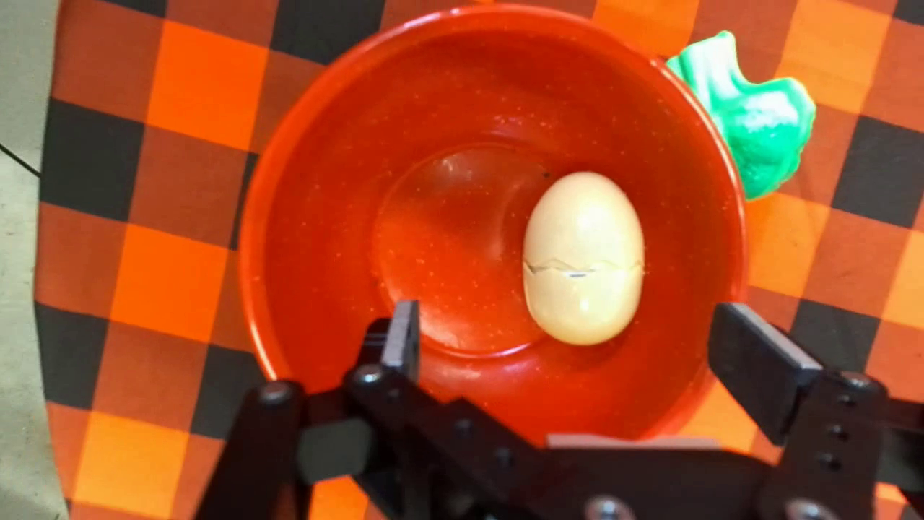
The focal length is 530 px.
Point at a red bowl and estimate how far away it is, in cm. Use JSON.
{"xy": [495, 98], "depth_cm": 19.2}
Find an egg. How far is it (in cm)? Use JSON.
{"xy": [582, 243], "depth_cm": 18.6}
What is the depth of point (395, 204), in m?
0.210
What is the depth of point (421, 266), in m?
0.215
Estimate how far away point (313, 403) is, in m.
0.112
